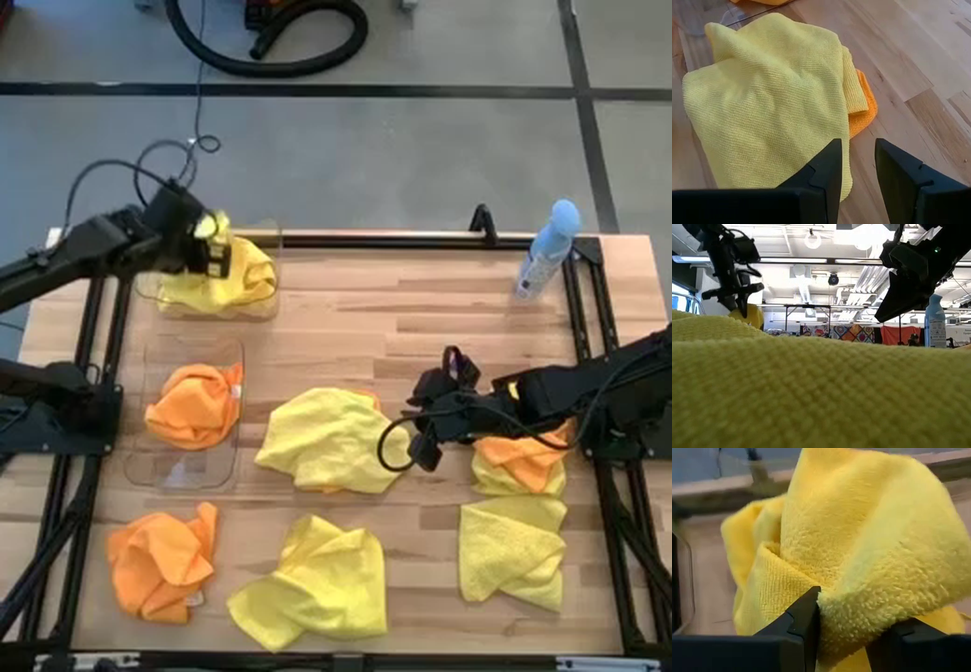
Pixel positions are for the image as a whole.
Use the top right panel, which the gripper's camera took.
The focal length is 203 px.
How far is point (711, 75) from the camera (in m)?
0.211
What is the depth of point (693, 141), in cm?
22.7
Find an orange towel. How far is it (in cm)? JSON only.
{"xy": [866, 114], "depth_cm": 20.7}
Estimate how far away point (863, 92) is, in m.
0.206
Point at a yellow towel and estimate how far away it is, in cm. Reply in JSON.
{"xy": [763, 99], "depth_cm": 18.0}
